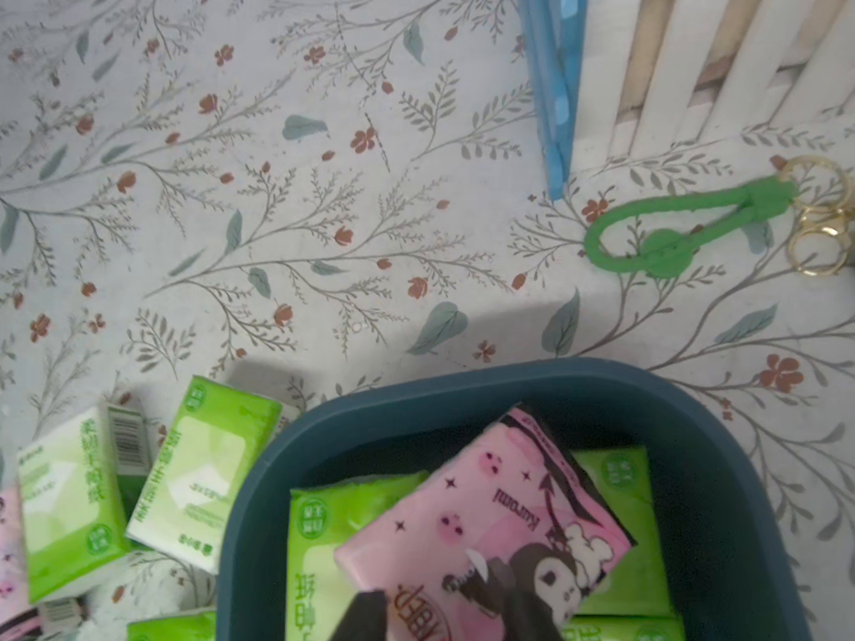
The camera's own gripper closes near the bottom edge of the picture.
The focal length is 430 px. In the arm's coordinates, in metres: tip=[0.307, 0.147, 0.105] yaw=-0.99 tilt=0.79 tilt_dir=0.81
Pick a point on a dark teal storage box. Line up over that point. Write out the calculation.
Dark teal storage box: pixel (401, 428)
Where the gripper would land: (455, 610)
Error right in the image ≈ -0.030 m
Error up in the image ≈ 0.051 m
Image right, in the arm's axes = (cos(yaw), sin(yaw)) = (cos(-0.99), sin(-0.99)) = (0.549, -0.836)
Image up, in the arm's axes = (-sin(yaw), cos(yaw)) = (0.836, 0.549)
Move = error right × image right + error up × image up = -0.030 × (0.549, -0.836) + 0.051 × (0.836, 0.549) = (0.026, 0.053) m
New position = tip + move = (0.307, 0.147) + (0.026, 0.053) = (0.333, 0.200) m
Distance to move = √(0.026² + 0.053²) = 0.059 m
Lined up before the move (within 0.02 m)? 0.059 ≥ 0.02, so no
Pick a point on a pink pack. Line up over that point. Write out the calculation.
Pink pack: pixel (511, 516)
Where the gripper would land: (455, 610)
Error right in the image ≈ 0.013 m
Error up in the image ≈ 0.020 m
Image right, in the arm's axes = (cos(yaw), sin(yaw)) = (cos(-0.99), sin(-0.99)) = (0.549, -0.836)
Image up, in the arm's axes = (-sin(yaw), cos(yaw)) = (0.836, 0.549)
Move = error right × image right + error up × image up = 0.013 × (0.549, -0.836) + 0.020 × (0.836, 0.549) = (0.024, 0.000) m
New position = tip + move = (0.307, 0.147) + (0.024, 0.000) = (0.331, 0.147) m
Distance to move = √(0.024² + 0.000²) = 0.024 m
Lined up before the move (within 0.02 m)? 0.024 ≥ 0.02, so no
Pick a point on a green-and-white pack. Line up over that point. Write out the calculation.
Green-and-white pack: pixel (227, 423)
Where the gripper would land: (455, 610)
Error right in the image ≈ -0.117 m
Error up in the image ≈ 0.058 m
Image right, in the arm's axes = (cos(yaw), sin(yaw)) = (cos(-0.99), sin(-0.99)) = (0.549, -0.836)
Image up, in the arm's axes = (-sin(yaw), cos(yaw)) = (0.836, 0.549)
Move = error right × image right + error up × image up = -0.117 × (0.549, -0.836) + 0.058 × (0.836, 0.549) = (-0.016, 0.130) m
New position = tip + move = (0.307, 0.147) + (-0.016, 0.130) = (0.291, 0.277) m
Distance to move = √((-0.016)² + 0.130²) = 0.131 m
Lined up before the move (within 0.02 m)? 0.131 ≥ 0.02, so no
